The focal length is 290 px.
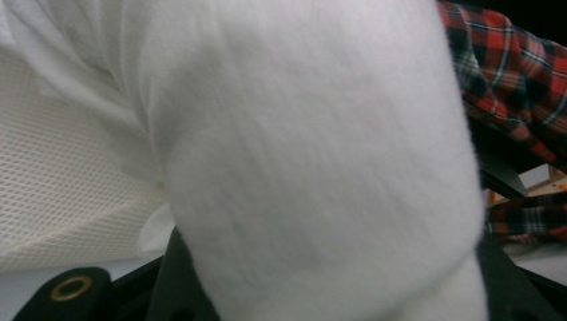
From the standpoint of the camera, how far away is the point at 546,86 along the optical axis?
0.222 metres

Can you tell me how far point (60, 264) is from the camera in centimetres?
21.6

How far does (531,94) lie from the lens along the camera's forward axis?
0.229m

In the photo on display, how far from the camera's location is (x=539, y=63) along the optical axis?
0.215 metres

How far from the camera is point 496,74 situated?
8.28 inches

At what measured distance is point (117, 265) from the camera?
235 mm

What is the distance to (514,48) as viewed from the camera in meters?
0.205

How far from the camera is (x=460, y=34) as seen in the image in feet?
0.631
